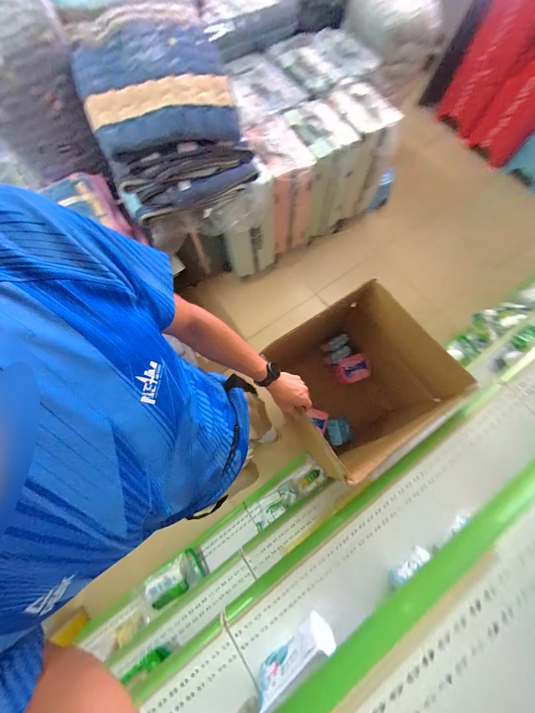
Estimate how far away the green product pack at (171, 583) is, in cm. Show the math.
Opposite edges: (148, 601), (203, 559)
Real size ≈ 30.4 cm
Apparent size = sqrt((203 - 148)^2 + (601 - 559)^2) = 69 px
Focal length ≈ 250 px
Depth = focal length * real size / apparent size = 250 * 30.4 / 69 = 110.1 cm
